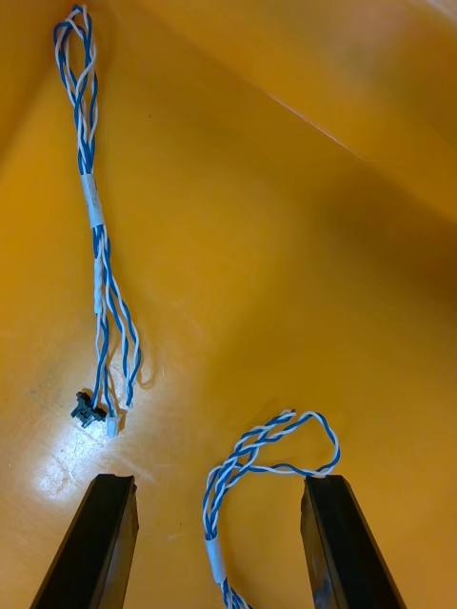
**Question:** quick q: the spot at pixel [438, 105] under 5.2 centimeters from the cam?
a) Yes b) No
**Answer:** b)

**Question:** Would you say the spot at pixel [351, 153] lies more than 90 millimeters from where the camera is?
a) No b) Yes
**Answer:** b)

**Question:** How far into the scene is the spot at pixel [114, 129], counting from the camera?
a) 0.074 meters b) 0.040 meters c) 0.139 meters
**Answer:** c)

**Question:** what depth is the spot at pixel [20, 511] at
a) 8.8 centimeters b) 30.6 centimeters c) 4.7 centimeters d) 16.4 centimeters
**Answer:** d)

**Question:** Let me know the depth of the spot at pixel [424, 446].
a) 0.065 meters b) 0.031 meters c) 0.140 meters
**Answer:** c)

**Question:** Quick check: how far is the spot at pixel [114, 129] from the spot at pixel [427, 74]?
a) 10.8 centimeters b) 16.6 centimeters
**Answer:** a)

